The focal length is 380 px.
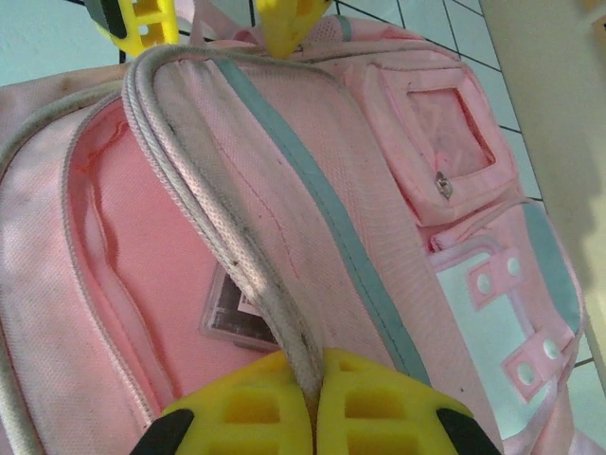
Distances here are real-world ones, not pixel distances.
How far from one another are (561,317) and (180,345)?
269mm

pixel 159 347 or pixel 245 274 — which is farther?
pixel 159 347

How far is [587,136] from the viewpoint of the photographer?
0.47m

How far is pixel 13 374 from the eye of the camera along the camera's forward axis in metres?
0.10

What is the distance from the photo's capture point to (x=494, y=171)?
28.0cm

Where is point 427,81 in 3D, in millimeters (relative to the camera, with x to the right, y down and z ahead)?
(91, -110, 272)

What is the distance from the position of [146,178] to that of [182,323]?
0.05 meters

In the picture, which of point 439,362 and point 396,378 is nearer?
point 396,378

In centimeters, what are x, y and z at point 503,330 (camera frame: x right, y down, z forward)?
(12.3, 6.1, 22.8)

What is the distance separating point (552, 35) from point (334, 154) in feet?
1.78

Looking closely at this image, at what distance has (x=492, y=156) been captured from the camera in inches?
11.37

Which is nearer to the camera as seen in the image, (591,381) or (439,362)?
(439,362)

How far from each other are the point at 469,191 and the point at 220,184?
0.20 metres

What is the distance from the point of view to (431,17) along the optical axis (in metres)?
0.48

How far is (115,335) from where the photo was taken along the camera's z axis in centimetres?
11.0

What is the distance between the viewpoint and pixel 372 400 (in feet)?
0.23

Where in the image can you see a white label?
(248, 306)

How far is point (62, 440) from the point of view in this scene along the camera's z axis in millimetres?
99
